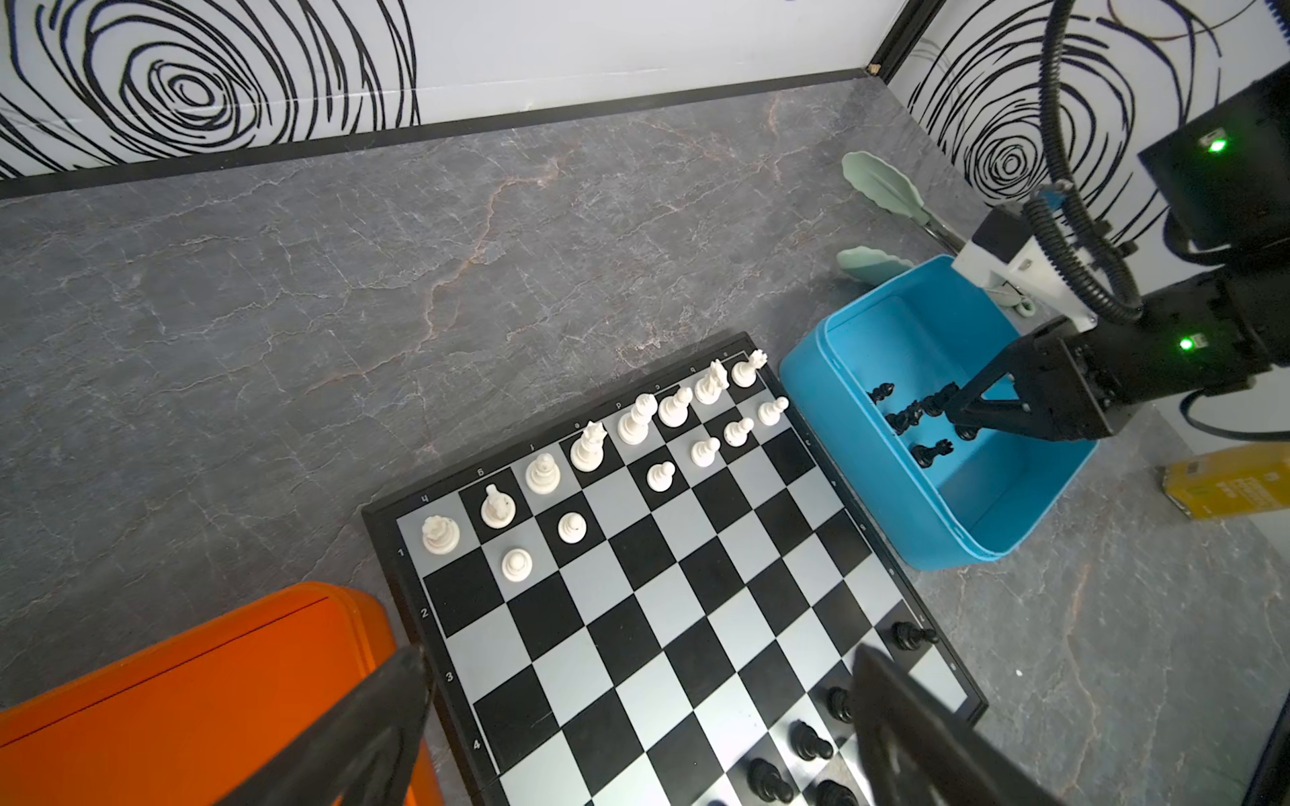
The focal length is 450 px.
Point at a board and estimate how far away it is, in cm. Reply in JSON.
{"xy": [629, 673], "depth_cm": 24.1}
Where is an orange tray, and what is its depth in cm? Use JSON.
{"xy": [163, 729], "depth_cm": 19.9}
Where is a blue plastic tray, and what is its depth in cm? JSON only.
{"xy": [924, 328], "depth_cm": 42.5}
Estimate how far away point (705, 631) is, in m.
0.26
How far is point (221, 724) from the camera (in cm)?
20.4
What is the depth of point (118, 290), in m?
0.27
